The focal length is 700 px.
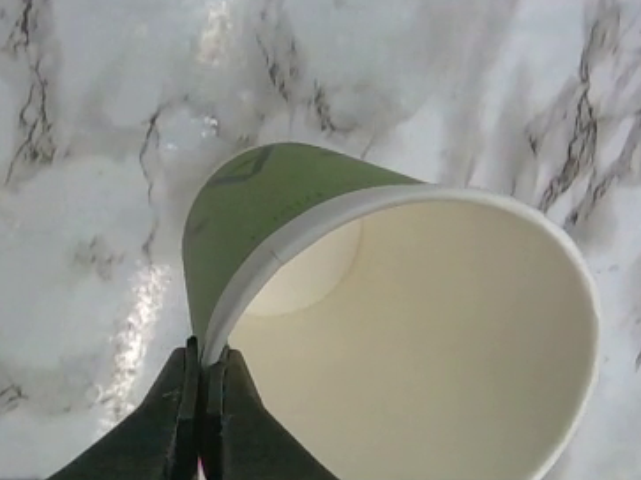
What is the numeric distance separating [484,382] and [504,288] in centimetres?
2.4

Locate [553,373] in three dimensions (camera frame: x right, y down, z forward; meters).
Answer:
(0.052, 0.030, 0.162)

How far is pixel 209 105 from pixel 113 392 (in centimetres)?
11.1

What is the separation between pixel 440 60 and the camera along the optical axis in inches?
10.16

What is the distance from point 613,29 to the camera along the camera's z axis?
276 millimetres

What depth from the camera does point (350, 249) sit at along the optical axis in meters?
0.218

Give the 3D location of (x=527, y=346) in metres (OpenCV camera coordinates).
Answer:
(0.048, 0.025, 0.168)

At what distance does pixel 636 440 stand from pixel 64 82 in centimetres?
28.8

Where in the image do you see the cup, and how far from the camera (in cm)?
(410, 334), 19.3 cm

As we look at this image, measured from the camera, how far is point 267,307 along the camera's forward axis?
219 mm

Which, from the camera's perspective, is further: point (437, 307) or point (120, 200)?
point (120, 200)

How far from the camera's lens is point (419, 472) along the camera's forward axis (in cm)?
16.4

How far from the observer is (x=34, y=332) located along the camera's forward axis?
235 mm

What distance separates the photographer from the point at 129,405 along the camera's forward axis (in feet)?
0.827

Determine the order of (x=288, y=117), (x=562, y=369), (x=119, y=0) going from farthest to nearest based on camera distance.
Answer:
(x=288, y=117)
(x=119, y=0)
(x=562, y=369)

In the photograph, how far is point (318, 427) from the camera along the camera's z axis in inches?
6.94
